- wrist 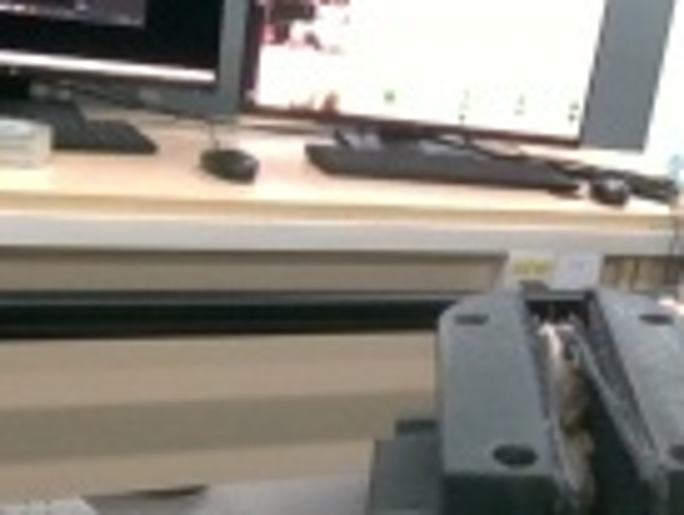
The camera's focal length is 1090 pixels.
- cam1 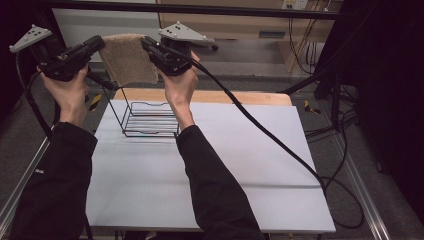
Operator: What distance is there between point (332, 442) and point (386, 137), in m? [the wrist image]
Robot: 0.56 m
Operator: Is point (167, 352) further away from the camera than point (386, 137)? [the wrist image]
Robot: no
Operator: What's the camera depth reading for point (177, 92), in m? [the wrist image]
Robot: 1.76 m
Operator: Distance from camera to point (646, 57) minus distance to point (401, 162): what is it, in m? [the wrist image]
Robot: 3.43 m
